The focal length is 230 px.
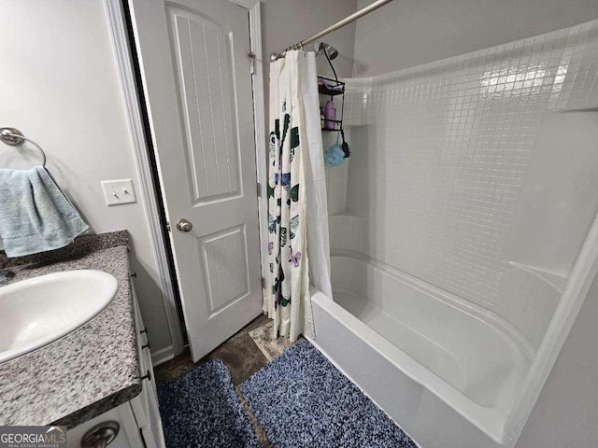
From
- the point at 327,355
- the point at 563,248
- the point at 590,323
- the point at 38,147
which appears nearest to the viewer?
the point at 590,323

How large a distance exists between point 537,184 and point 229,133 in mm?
1551

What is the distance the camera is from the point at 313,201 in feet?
4.28

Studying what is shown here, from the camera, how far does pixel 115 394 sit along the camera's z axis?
17.0 inches

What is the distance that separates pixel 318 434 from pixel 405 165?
160 centimetres

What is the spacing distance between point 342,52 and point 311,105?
2.79 feet

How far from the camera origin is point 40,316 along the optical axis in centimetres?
76

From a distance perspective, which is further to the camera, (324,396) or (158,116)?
(324,396)

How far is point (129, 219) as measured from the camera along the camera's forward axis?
110 cm

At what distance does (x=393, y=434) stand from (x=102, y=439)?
116 cm

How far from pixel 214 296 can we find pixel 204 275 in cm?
17

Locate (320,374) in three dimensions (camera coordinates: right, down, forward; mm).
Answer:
(127, 875, 1327)

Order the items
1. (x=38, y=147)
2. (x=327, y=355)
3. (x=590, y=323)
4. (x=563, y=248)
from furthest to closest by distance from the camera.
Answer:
(x=327, y=355), (x=563, y=248), (x=38, y=147), (x=590, y=323)

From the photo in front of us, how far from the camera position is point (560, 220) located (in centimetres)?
104

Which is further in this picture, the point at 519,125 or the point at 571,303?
the point at 519,125

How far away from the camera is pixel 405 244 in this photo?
5.41ft

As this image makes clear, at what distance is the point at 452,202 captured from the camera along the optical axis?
1.37m

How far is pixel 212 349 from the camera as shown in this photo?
1.47 metres

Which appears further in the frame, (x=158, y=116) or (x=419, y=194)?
(x=419, y=194)

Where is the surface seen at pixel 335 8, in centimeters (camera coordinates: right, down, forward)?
(25, -146, 155)

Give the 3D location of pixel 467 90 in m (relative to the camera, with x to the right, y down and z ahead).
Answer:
(0.90, -0.72, 1.22)

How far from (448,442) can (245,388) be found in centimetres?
95

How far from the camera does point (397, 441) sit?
103 centimetres
